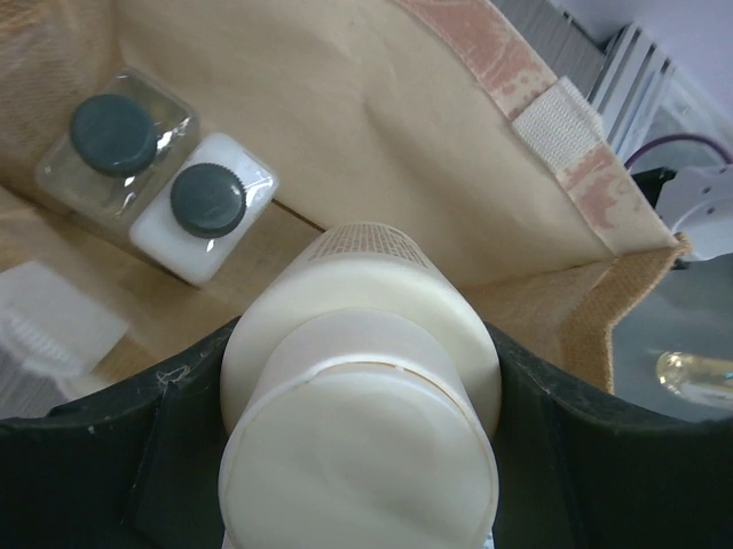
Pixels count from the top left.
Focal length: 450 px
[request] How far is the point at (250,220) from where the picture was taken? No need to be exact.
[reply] 24 cm
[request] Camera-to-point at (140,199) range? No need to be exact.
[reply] 22 cm
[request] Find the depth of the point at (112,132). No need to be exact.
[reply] 20 cm
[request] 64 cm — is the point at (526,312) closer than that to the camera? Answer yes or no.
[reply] Yes
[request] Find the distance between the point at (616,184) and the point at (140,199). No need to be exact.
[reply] 24 cm
